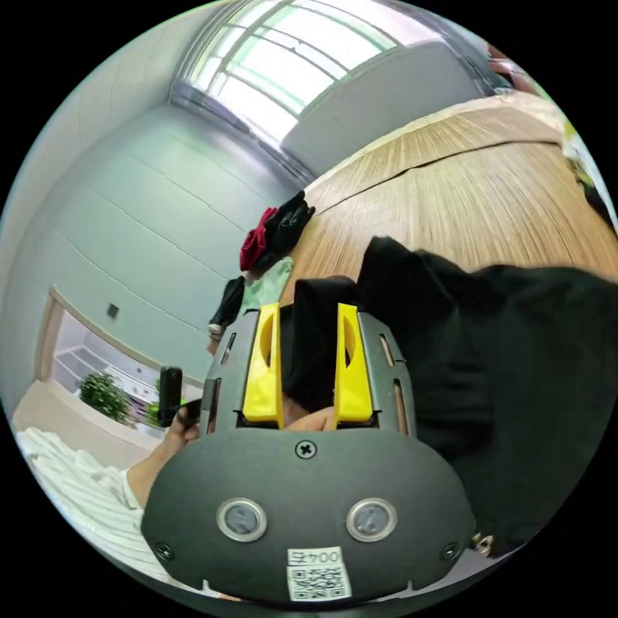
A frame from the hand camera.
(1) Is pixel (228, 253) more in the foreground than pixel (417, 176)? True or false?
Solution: false
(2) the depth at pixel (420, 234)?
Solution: around 32.4 cm
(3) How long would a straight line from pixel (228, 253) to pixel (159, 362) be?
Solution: around 134.4 cm
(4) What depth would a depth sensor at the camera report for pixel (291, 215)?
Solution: around 81.5 cm
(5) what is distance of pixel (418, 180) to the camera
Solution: around 40.4 cm
